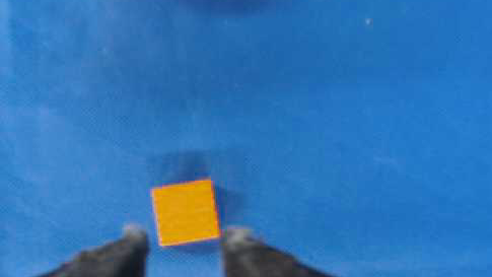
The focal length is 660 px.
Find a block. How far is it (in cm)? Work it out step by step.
Position in the image: (185, 205)
Opposite edges: (155, 217), (215, 208)
Apparent size = sqrt((215 - 155)^2 + (217 - 208)^2) = 61 px
Actual size: about 2.6 cm
Depth = focal length * actual size / apparent size = 660 * 2.6 / 61 = 28.1 cm
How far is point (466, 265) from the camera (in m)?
0.30
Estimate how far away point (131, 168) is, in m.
0.30
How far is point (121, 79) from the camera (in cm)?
30.7
